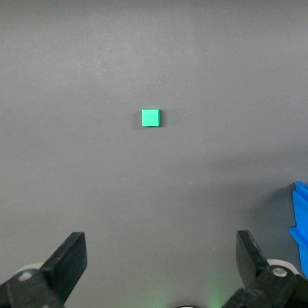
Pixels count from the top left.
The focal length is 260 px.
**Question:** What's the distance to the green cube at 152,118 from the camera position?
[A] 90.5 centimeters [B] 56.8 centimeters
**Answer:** [B] 56.8 centimeters

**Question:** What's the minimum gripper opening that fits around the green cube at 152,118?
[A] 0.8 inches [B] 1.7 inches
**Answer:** [B] 1.7 inches

